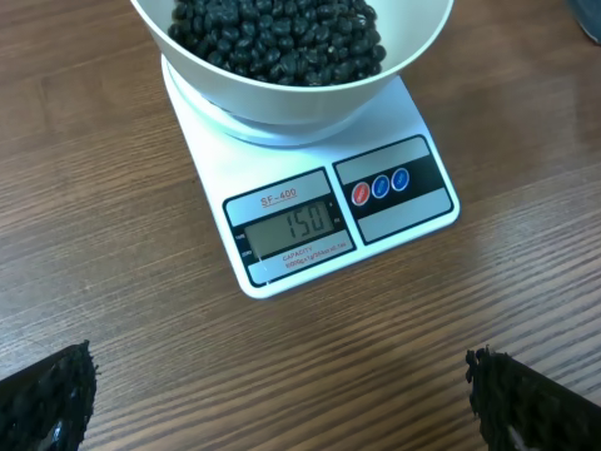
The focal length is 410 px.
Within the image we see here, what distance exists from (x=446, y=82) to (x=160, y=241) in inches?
9.47

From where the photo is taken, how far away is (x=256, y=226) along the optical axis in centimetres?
24.1

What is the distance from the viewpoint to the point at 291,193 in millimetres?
248

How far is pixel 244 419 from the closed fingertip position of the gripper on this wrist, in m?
0.157

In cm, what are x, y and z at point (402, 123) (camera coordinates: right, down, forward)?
(6.7, -6.7, 27.0)

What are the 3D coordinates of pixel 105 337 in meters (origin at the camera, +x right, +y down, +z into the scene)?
(-0.112, 0.065, 0.231)

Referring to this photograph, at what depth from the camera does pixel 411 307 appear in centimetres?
26.1

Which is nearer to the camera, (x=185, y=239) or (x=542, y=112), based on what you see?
(x=185, y=239)

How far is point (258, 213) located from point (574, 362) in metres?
0.226

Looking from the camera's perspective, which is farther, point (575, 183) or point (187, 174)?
point (575, 183)

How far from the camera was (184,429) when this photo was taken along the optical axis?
0.735ft

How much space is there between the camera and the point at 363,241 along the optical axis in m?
0.252

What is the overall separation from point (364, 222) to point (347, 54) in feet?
0.331

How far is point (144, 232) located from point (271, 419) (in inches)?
5.31

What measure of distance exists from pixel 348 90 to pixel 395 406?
0.599 feet

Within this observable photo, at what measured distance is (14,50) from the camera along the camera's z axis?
0.895ft

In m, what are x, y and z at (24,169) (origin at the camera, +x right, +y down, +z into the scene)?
(-0.174, -0.035, 0.251)

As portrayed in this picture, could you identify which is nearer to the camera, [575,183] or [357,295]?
[357,295]

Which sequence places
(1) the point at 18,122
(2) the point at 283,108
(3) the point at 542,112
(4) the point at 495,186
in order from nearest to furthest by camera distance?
(2) the point at 283,108 → (1) the point at 18,122 → (4) the point at 495,186 → (3) the point at 542,112

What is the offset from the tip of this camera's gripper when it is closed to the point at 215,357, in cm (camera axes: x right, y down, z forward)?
(-4.7, 4.3, 14.2)

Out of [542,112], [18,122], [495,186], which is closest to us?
[18,122]

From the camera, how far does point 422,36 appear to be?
206 mm

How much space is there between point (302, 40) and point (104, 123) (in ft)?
0.465

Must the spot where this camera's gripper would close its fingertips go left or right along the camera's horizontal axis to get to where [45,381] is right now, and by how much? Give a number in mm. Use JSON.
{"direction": "left", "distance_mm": 46}

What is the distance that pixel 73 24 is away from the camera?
284mm

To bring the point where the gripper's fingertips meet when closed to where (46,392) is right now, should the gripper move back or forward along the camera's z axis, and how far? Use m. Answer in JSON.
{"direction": "back", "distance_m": 0.019}

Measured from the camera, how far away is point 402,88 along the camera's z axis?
0.914ft
